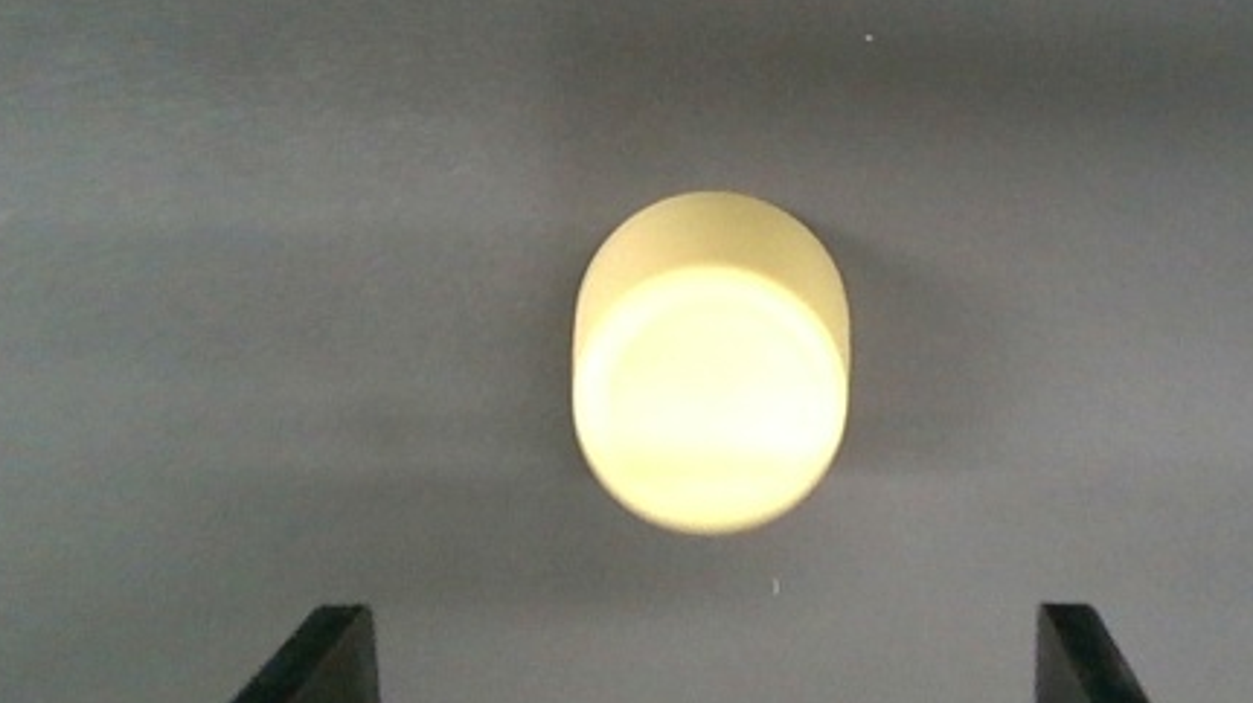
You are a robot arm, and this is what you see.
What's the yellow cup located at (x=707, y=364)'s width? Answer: 2.3 in wide.
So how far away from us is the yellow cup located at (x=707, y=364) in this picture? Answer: 9.0 in.
